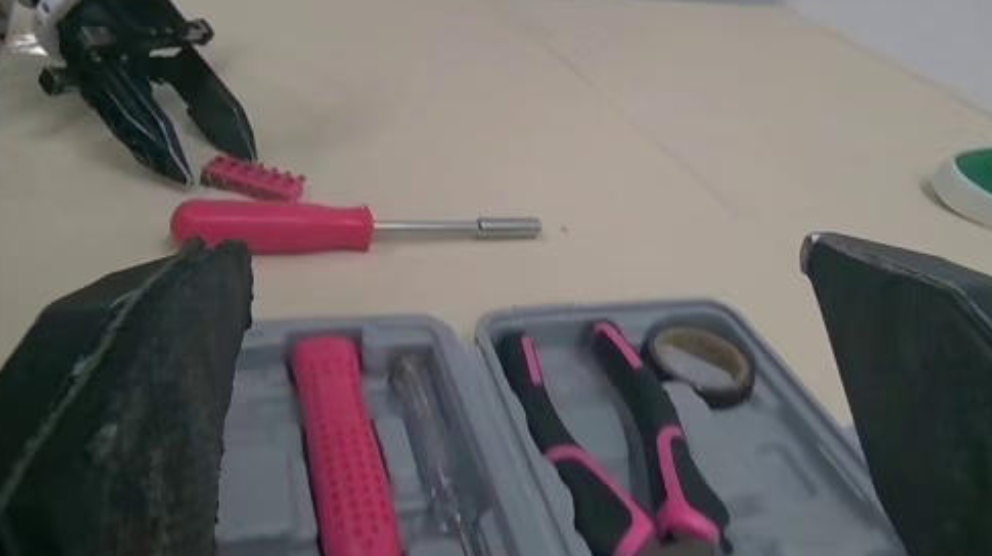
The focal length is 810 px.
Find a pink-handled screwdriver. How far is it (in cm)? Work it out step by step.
Position in the image: (346, 471)
Edge pixels: (318, 516), (392, 501)
Size in pixels = √((392 − 318)² + (516 − 501)²) = 76 px
Actual size ≈ 2.1 cm
Depth = focal length × actual size / size in pixels = 810 × 2.1 / 76 = 22.4 cm
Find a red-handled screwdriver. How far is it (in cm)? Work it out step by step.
Position in the image: (275, 229)
Edge pixels: (170, 224), (528, 238)
Size in pixels = √((528 − 170)² + (238 − 224)²) = 358 px
Actual size ≈ 16.7 cm
Depth = focal length × actual size / size in pixels = 810 × 16.7 / 358 = 37.8 cm
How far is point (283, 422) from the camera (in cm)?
25.9
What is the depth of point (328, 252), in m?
0.364
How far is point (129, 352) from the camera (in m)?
0.066
